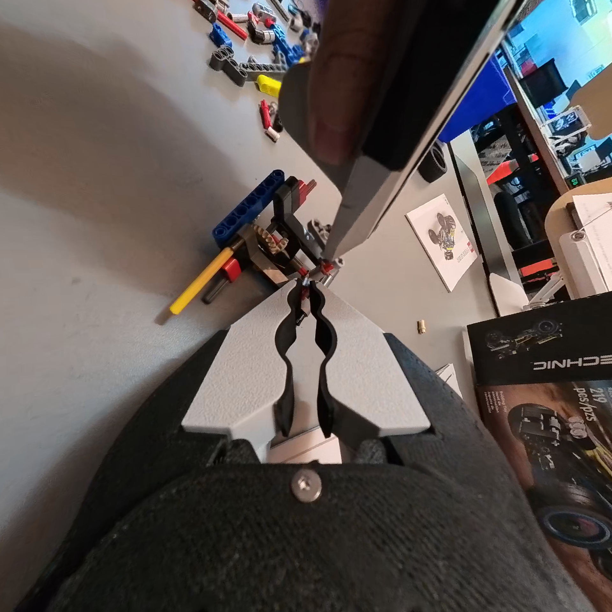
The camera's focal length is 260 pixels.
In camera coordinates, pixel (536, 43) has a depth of 395.6 cm.
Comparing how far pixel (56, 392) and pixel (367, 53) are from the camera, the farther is pixel (56, 392).
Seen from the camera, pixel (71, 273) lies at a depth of 10.3 cm.
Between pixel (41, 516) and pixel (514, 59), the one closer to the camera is pixel (41, 516).
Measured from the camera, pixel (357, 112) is 8.0 cm away.
